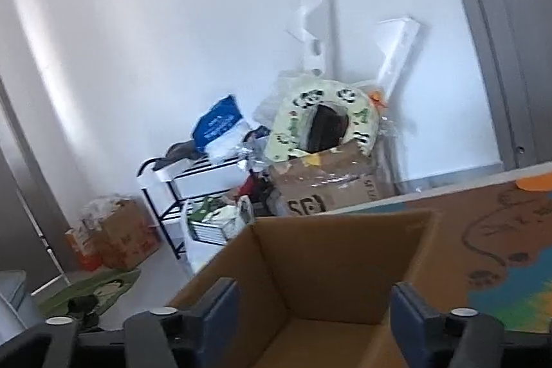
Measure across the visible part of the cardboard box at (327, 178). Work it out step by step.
Physical size ~ 38.1 cm
Endpoints: (278, 190), (376, 168)
Size in the image = sqrt((376 - 278)**2 + (190 - 168)**2) = 100 px
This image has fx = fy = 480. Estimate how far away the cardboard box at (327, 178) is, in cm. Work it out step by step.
Depth = focal length * physical size / size in the image = 480 * 38.1 / 100 = 182.9 cm
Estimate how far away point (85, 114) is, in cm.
237.0
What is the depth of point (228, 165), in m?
2.009
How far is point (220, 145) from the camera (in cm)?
204.5
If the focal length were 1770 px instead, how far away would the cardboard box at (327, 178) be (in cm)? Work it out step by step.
Depth = focal length * physical size / size in the image = 1770 * 38.1 / 100 = 674.4 cm
